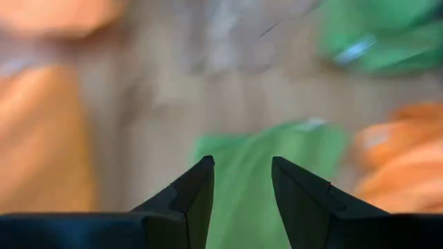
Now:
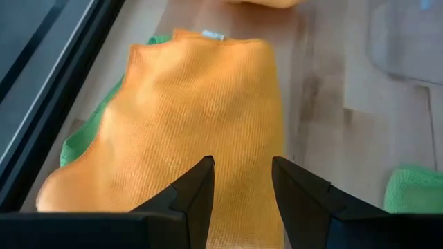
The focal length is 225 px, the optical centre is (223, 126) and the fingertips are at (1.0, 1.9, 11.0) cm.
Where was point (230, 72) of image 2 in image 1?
[15, 103]
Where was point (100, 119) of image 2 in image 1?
out of view
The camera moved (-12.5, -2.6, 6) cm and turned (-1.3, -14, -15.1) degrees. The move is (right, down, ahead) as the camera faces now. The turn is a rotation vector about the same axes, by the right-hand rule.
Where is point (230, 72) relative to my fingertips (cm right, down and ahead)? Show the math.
Match in image 1: (15, 103)
Lens distortion: small
Corrected for the turn = (15, 103) rotated by (1.3, 14, 15.1) degrees = (109, 63)
Shift in x = 109 − 230 = -121 px
Pixels from centre = 109 − 223 = -114 px
Depth = (focal length × move right − pixels from centre × move ahead) / shift = (225 × (-12.5) − (-114) × 6) / (-121) = (-2812.5 − (-684)) / (-121) = -2128.5 / (-121) = 17.6 cm
Right of the camera = (x − centre x) × depth / focal length = (230 − 223) × 17.6 / 225 = 0.5 cm
Down from the camera = (y − centre y) × depth / focal length = (72 − 126) × 17.6 / 225 = -4.2 cm
From the fingertips = (right, down, depth) − fingertips = (0.5, -4.2, 17.6) − (1.0, 1.9, 11.0) = (-0.5, -6.1, 6.6) cm
If I closed now, would that point be between the fingertips? no
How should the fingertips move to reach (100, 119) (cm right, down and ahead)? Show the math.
Match in image 1: out of view, so can't triangulate
Estimated depth ≈ 21.6 cm
Right of the camera = (x − centre x) × depth / focal length = (100 − 223) × 21.6 / 225 = -11.8 cm
Down from the camera = (y − centre y) × depth / focal length = (119 − 126) × 21.6 / 225 = -0.7 cm
From the fingertips = (right, down, depth) − fingertips = (-11.8, -0.7, 21.6) − (1.0, 1.9, 11.0) = (-12.8, -2.6, 10.6) cm
If I closed now, would that point be between the fingertips? no
